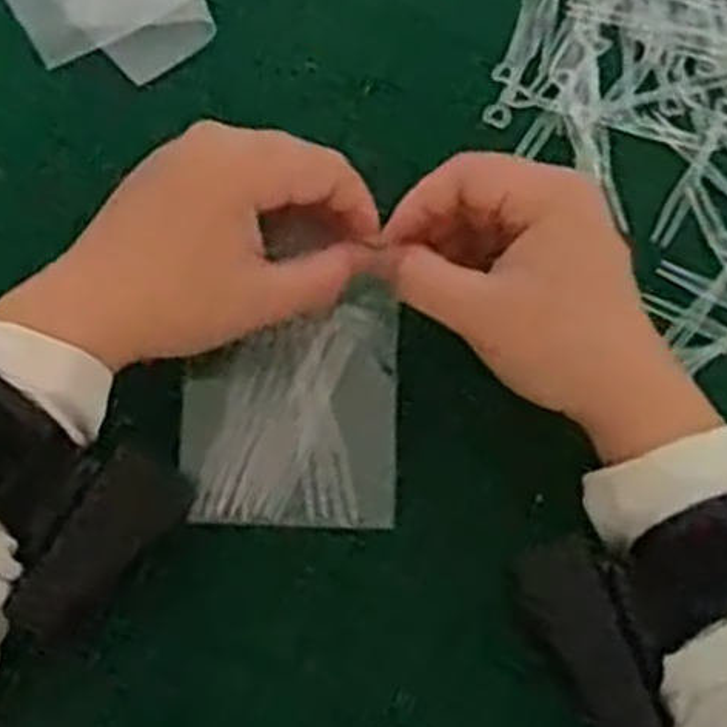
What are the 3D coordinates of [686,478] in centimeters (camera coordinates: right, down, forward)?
(10.4, 3.7, 36.9)

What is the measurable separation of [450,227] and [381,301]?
38 millimetres

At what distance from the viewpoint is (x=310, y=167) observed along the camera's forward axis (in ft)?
1.287

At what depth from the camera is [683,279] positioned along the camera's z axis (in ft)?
1.561

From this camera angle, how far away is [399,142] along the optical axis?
50.3 centimetres

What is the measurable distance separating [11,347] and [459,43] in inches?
10.53

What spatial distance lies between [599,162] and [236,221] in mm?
195

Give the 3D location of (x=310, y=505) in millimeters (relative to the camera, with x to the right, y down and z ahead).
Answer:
(-20, 53, 419)

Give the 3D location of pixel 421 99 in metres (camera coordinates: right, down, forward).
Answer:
(0.026, -0.120, 0.513)

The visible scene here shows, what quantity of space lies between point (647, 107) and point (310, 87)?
15.2cm

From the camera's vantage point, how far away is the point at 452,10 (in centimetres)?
53.6

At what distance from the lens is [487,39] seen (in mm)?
528

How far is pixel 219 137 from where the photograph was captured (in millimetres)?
384

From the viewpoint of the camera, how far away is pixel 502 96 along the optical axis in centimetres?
51.4

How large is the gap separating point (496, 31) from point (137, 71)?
167 mm

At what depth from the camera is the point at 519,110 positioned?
511 mm

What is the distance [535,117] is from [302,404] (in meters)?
0.182

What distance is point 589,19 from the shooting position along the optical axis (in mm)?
534
